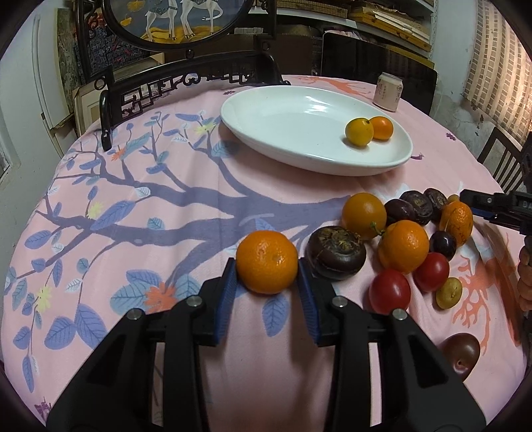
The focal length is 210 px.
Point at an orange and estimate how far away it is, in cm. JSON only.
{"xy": [266, 257], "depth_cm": 10.6}
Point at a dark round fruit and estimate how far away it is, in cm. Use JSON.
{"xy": [335, 252], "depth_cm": 12.0}
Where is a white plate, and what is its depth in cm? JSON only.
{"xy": [296, 125], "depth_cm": 26.6}
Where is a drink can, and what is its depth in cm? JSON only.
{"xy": [388, 92], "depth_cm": 35.2}
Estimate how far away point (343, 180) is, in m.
0.195
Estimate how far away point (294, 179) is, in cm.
19.3
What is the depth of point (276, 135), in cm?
24.1
